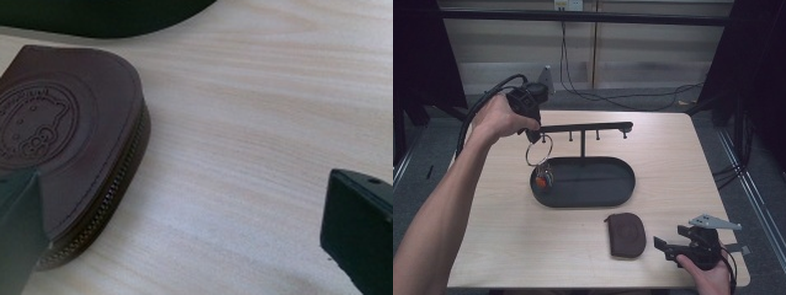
[request] Compute the depth of point (329,100) in camera coordinates. (Unit: inches)
[reply] 7.1 inches
[request] Which is farther away in this picture, point (337,72) or the brown pouch @ (48,146)?
[reply] point (337,72)
[request] Say the depth of point (362,143). (Unit: inches)
[reply] 6.5 inches
